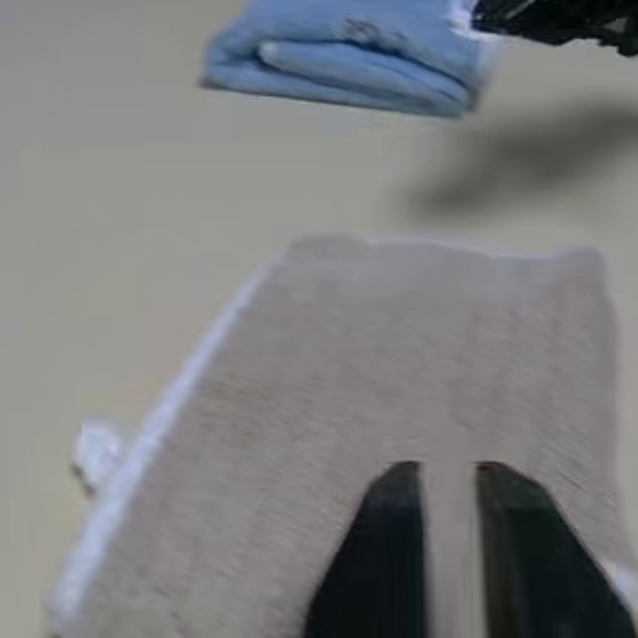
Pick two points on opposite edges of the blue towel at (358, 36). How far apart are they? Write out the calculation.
Physical size ≈ 15.7 cm
Edge pixels: (236, 21), (488, 52)
Size in the image = √((488 − 236)² + (52 − 21)²) = 254 px
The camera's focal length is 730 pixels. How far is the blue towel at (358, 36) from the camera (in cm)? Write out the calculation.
Distance = focal length × physical size / size in the image = 730 × 15.7 / 254 = 45.1 cm
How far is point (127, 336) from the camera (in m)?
0.277
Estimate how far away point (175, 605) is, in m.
0.186
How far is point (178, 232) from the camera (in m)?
0.332
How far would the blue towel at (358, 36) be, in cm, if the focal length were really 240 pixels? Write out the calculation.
Distance = focal length × physical size / size in the image = 240 × 15.7 / 254 = 14.8 cm
